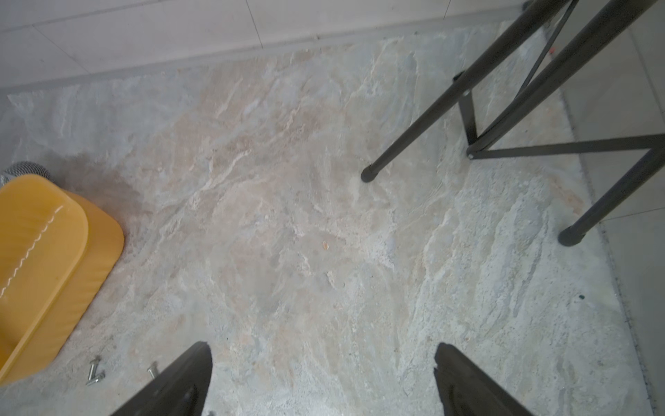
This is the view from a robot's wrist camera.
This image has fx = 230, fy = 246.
farther of point (553, 340) and point (127, 143) - Point (127, 143).
farther of point (352, 193) and point (260, 54) - Point (260, 54).
estimated depth of the box near (47, 274) - 0.347 m.
range the box near (47, 274) to point (272, 109) - 0.410 m.
depth at point (325, 84) - 0.377 m.
point (272, 109) depth value - 0.378 m.
